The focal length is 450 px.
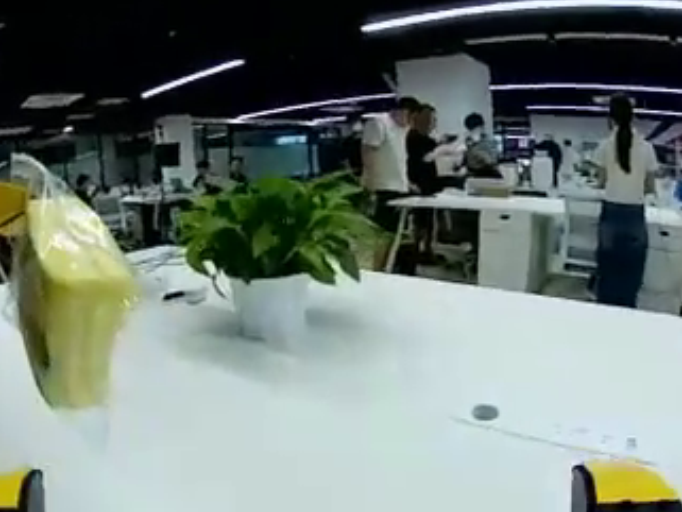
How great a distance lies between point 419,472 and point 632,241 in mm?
2442

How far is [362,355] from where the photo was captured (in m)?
0.749

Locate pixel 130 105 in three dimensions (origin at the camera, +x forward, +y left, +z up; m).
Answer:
(5.437, 2.858, 2.124)

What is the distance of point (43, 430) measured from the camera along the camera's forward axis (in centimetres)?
49.1

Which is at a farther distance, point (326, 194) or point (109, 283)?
point (326, 194)

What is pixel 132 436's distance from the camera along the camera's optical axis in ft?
1.652

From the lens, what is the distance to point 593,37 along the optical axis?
3818 mm

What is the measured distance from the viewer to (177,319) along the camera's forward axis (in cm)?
94.8

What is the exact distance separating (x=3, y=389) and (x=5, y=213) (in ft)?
2.073

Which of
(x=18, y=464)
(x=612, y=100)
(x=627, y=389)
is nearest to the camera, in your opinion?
(x=18, y=464)

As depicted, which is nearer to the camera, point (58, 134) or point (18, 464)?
point (18, 464)

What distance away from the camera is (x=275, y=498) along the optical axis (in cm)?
40.8

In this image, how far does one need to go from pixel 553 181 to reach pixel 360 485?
4.871 m

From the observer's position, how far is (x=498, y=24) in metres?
4.007

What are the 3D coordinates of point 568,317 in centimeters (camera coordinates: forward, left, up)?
(87.1, -49.3, -12.7)

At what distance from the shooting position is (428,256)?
4159 millimetres

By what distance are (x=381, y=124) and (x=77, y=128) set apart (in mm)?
4257

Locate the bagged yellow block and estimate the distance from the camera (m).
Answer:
[69,296], 0.154 m
